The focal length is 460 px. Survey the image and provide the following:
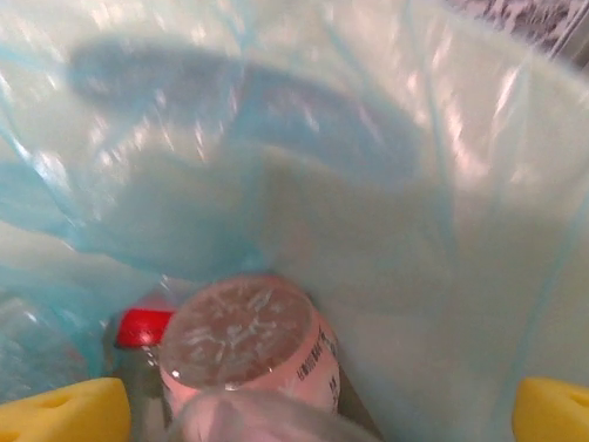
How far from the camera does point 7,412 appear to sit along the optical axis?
0.08 m

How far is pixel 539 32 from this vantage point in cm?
24.7

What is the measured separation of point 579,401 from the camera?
0.08 meters

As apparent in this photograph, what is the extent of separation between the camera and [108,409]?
0.09 metres

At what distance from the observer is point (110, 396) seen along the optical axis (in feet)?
0.29
